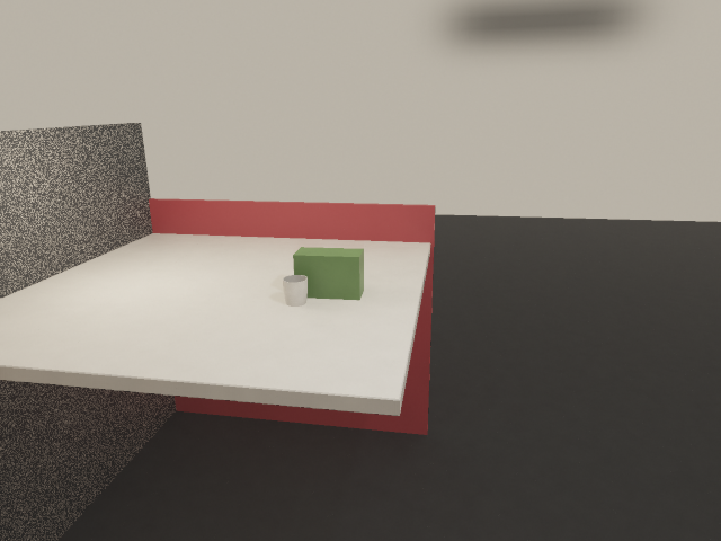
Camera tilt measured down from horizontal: 18 degrees
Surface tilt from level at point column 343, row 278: 90 degrees
